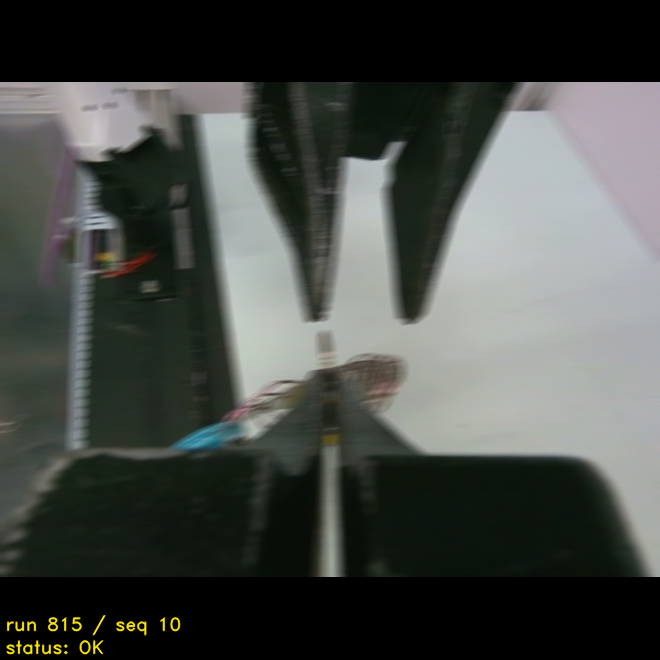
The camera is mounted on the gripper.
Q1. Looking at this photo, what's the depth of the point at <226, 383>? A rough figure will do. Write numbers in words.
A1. Forty-six centimetres

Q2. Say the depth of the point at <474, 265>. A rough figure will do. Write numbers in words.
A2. Fifty-nine centimetres

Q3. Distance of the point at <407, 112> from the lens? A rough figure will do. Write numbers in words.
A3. Sixteen centimetres

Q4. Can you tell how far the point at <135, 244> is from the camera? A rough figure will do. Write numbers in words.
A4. Fifty centimetres

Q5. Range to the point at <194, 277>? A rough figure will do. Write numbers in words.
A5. Fifty-two centimetres

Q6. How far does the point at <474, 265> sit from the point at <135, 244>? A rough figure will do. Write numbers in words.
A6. Forty-six centimetres

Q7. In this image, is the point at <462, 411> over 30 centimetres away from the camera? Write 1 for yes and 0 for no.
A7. 1

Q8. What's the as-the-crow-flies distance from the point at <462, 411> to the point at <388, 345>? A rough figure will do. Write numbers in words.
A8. Twelve centimetres

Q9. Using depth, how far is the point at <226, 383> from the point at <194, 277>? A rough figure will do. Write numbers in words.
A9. Fifteen centimetres

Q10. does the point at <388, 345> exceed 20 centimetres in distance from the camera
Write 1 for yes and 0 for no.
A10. 1

